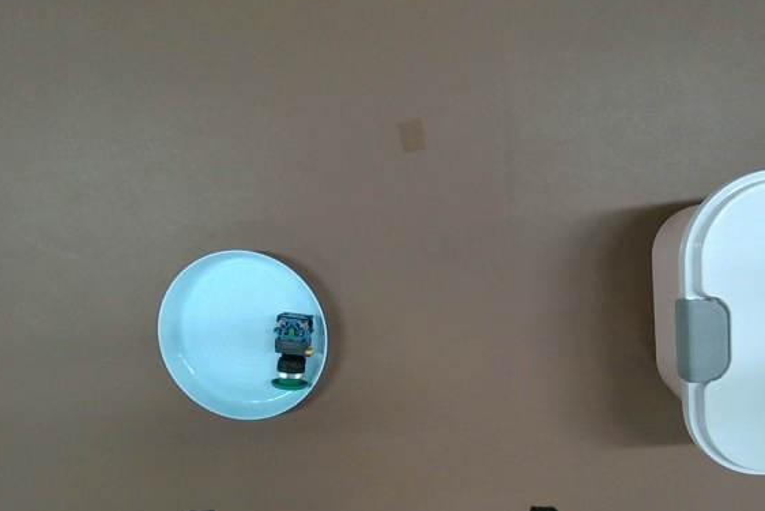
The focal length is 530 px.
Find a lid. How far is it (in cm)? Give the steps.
Pixel: (761, 248)
Edge pixels: (758, 173), (758, 472)
Apparent size = 472 − 173 = 299 px
Actual size ≈ 22.7 cm
Depth = focal length × actual size / apparent size = 530 × 22.7 / 299 = 40.2 cm
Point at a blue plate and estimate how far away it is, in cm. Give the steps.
Pixel: (222, 305)
Edge pixels: (158, 335), (326, 335)
Apparent size = 326 − 158 = 168 px
Actual size ≈ 18.1 cm
Depth = focal length × actual size / apparent size = 530 × 18.1 / 168 = 57.1 cm
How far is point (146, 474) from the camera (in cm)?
61.3
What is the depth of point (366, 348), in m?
0.571
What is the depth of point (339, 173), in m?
0.540
